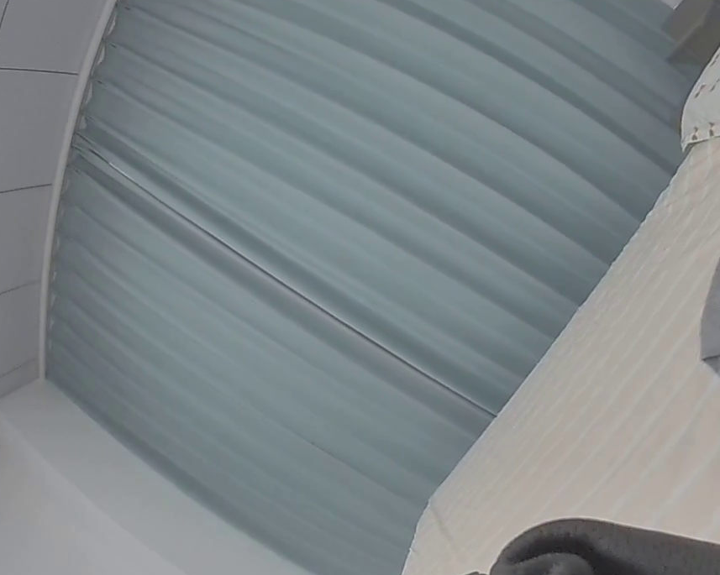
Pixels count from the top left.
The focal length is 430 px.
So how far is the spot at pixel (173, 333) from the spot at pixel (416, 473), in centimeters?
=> 141.6
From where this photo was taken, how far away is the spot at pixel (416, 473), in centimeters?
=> 193.0
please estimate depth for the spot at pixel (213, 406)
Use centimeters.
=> 228.9
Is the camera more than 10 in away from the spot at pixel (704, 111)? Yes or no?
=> yes
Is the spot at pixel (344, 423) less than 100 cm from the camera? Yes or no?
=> no
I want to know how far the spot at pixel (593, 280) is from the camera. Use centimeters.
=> 144.2
